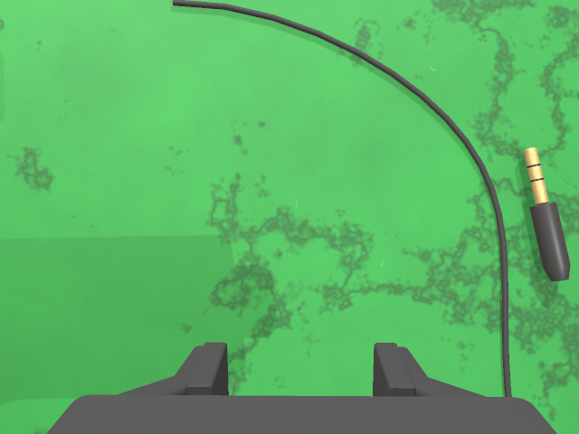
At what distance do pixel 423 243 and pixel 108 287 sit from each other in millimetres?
162

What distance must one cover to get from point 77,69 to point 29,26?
0.03 meters

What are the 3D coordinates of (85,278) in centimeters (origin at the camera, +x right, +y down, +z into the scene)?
(-10.1, 3.1, 23.9)

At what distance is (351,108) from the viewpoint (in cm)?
25.5

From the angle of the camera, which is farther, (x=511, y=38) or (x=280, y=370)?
(x=511, y=38)

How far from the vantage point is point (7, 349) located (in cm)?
23.4

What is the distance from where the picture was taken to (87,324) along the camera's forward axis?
0.778 feet

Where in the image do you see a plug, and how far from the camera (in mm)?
(546, 223), 242 mm

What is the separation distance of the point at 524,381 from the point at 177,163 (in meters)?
0.21

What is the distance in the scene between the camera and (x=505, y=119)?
0.850ft

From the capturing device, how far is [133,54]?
0.825 ft

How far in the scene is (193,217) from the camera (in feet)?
0.80

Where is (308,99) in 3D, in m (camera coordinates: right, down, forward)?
(0.010, -0.062, 0.254)

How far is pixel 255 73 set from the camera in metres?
0.25

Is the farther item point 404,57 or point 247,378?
point 404,57

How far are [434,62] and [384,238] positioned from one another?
0.326 ft

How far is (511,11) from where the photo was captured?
0.870 ft
